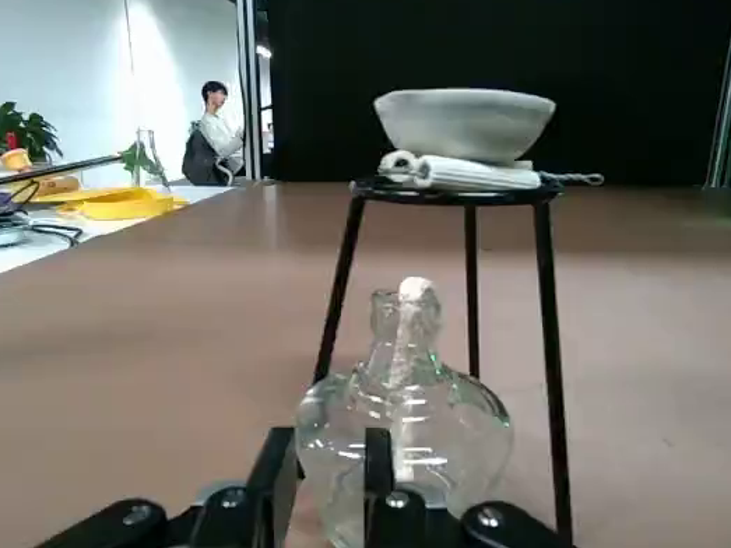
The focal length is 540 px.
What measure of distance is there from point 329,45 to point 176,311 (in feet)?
3.42

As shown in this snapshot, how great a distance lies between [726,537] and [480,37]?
1.25m

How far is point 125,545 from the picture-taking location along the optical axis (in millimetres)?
95

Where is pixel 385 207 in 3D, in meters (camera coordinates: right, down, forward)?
(0.036, -0.121, 0.993)

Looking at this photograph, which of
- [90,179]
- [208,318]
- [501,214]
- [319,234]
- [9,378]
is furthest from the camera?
[90,179]

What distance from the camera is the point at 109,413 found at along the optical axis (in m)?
0.29

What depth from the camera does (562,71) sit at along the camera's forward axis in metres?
1.27

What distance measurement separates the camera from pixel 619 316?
17.10 inches

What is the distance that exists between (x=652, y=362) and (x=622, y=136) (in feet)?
3.64

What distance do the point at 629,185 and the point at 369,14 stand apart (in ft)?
2.46

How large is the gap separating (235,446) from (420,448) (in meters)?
0.13

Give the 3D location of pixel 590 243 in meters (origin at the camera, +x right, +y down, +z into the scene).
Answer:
(0.287, -0.038, 0.693)

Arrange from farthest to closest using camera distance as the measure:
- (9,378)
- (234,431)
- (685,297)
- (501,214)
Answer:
(501,214) > (685,297) > (9,378) > (234,431)

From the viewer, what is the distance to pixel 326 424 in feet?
0.56

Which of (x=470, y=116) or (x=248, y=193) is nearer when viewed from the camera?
(x=470, y=116)

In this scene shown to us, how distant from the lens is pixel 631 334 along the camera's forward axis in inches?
15.66

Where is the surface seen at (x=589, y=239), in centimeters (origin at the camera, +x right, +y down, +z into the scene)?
(29.7, -4.5, 72.1)

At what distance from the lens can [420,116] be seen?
0.18m

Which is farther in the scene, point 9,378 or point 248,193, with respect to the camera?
point 248,193

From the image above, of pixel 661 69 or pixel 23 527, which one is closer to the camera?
pixel 23 527

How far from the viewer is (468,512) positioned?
0.11 meters

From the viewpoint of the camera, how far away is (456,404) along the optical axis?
0.17m

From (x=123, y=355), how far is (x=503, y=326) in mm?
272
